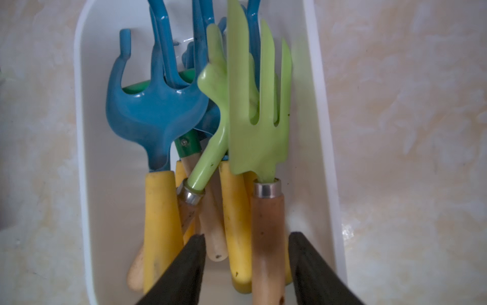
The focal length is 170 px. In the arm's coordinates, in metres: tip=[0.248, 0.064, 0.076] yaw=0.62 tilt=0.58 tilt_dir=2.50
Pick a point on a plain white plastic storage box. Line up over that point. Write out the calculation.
Plain white plastic storage box: pixel (112, 158)
Where the gripper would land: (247, 245)
Gap right in the image ~ -0.112 m
Gap up in the image ~ 0.047 m
Image right, in the arm's axes = (cos(yaw), sin(yaw)) = (cos(0.62), sin(0.62)) = (0.814, 0.581)
Image up, in the arm's axes = (-sin(yaw), cos(yaw)) = (-0.581, 0.814)
Move = gap right * image right + gap up * image up = -0.112 * (0.814, 0.581) + 0.047 * (-0.581, 0.814) = (-0.118, -0.027) m
New position = tip + move = (0.248, 0.064) + (-0.118, -0.027) = (0.130, 0.037) m
Length of the move = sqrt((-0.118)**2 + (-0.027)**2) = 0.121 m
Already lined up (within 0.02 m)? 0.121 >= 0.02, so no
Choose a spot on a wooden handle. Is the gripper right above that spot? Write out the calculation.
Wooden handle: pixel (210, 223)
Where the gripper would land: (247, 245)
Gap right in the image ~ -0.037 m
Gap up in the image ~ 0.000 m
Image right, in the arm's axes = (cos(yaw), sin(yaw)) = (cos(0.62), sin(0.62)) = (0.814, 0.581)
Image up, in the arm's axes = (-sin(yaw), cos(yaw)) = (-0.581, 0.814)
Move = gap right * image right + gap up * image up = -0.037 * (0.814, 0.581) + 0.000 * (-0.581, 0.814) = (-0.030, -0.021) m
New position = tip + move = (0.248, 0.064) + (-0.030, -0.021) = (0.218, 0.043) m
Length of the move = sqrt((-0.030)**2 + (-0.021)**2) = 0.037 m
Lined up (within 0.02 m)? 0.037 >= 0.02, so no
